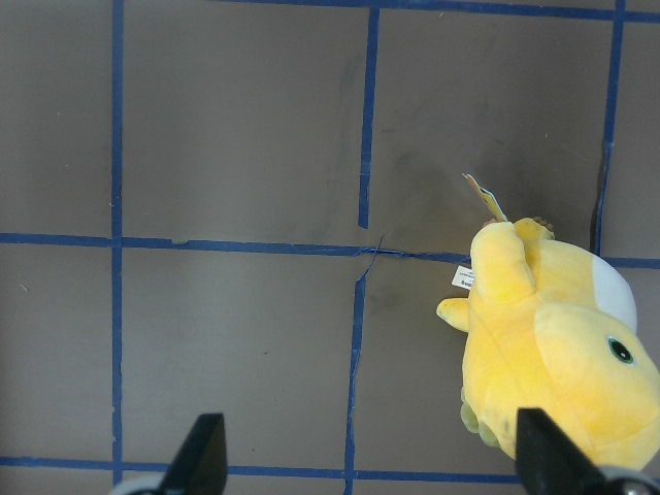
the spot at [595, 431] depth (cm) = 27.9
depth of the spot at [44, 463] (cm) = 49.9
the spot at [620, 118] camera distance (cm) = 46.4
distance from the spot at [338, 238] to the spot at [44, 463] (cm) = 38.8
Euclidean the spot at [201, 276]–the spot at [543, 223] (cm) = 34.1
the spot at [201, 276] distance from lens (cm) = 47.8
